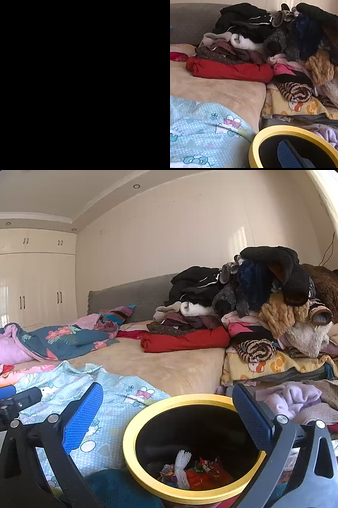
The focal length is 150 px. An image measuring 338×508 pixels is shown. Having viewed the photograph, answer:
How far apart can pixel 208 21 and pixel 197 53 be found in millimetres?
717

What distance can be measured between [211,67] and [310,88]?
61.5 cm

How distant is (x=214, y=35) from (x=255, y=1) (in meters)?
0.907

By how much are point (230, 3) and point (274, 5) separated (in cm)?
51.4

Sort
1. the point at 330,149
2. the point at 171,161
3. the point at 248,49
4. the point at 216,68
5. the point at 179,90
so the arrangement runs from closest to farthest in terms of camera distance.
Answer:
the point at 171,161
the point at 330,149
the point at 179,90
the point at 216,68
the point at 248,49

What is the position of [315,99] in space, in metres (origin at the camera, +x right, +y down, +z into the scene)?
(0.414, 0.091, 0.947)

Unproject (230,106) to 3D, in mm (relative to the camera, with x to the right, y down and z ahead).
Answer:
(-86, 81, 549)

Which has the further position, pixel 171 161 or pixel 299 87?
pixel 299 87

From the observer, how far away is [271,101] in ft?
3.093

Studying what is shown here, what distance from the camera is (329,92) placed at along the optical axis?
878 mm

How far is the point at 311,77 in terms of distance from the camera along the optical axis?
92.4 centimetres

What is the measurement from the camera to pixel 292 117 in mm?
951

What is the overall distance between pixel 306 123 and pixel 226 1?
1520 millimetres

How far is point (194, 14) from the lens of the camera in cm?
144.7

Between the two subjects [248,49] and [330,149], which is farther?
[248,49]

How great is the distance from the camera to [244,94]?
697 millimetres

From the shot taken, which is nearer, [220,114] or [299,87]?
[220,114]

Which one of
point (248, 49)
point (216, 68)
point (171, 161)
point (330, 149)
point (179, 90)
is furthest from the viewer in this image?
point (248, 49)

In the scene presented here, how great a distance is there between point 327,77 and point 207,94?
2.250 feet

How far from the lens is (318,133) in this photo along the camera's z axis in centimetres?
71.6

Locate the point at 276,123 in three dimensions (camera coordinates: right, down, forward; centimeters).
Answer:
(14.1, 23.4, 91.2)

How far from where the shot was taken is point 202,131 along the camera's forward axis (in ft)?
1.163

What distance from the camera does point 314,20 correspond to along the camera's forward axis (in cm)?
89.4
